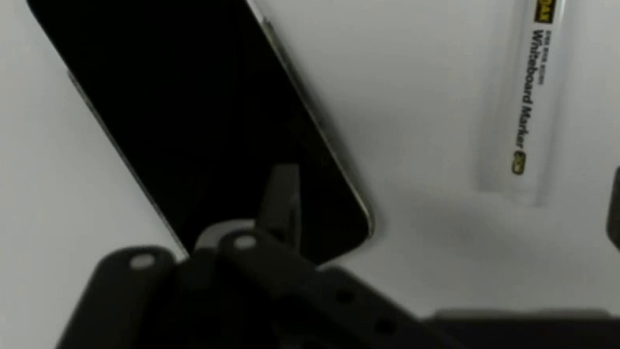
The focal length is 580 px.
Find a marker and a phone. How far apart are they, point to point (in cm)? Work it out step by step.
Marker: at (550, 20), depth ≈ 20.5 cm
Phone: at (188, 74), depth ≈ 21.4 cm
Gap in the image plane ≈ 13.2 cm
Depth gap = 21.4 − 20.5 = 0.9 cm
Total distance = √(gap in the image plane² + depth gap²) = √(13.2² + 0.9²) = 13.2 cm
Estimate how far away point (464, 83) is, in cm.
21.9
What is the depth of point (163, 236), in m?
0.23
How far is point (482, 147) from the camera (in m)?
0.23
